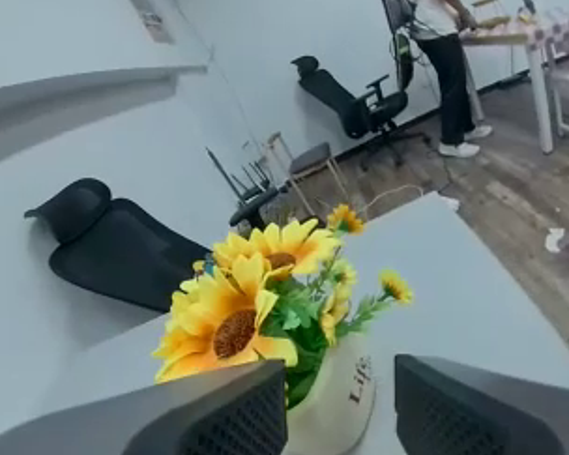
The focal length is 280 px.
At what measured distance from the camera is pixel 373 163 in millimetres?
2408

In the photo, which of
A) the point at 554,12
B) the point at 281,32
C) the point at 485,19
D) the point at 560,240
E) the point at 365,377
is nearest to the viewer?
the point at 365,377

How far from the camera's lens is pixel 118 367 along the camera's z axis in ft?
1.66

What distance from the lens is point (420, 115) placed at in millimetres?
2548

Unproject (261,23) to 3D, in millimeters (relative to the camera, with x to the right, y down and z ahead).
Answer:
(-277, -1830, 2257)

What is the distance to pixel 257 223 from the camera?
1.20m

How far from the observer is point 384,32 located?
2177 millimetres

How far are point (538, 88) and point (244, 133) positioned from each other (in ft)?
7.79

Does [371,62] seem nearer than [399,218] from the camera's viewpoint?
No

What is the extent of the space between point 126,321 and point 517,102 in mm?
3189

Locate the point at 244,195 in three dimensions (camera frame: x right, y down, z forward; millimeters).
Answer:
(-299, -233, 2098)

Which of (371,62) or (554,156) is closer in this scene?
(554,156)

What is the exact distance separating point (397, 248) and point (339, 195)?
192.8cm

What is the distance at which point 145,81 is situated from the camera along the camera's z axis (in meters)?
1.65

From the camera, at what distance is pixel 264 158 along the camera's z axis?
266.8 centimetres

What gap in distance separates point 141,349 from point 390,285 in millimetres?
512

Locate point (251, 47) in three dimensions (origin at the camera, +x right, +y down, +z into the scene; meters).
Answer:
(-0.351, -1.636, 2.369)

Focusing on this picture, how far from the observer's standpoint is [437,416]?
0.06 meters

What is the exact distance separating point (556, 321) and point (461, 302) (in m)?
0.90

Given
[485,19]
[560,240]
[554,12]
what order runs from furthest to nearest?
[485,19], [554,12], [560,240]

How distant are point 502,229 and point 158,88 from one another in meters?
2.22

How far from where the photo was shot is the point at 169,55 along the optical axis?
177.4 cm
